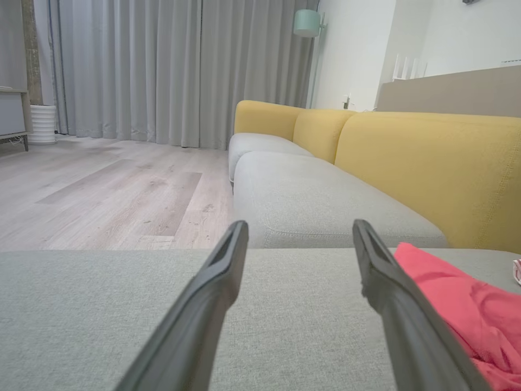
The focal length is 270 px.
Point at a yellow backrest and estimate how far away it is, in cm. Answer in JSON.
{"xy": [480, 170], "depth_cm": 71.5}
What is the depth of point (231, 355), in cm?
22.3
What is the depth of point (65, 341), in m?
0.214
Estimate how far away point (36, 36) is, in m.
2.216
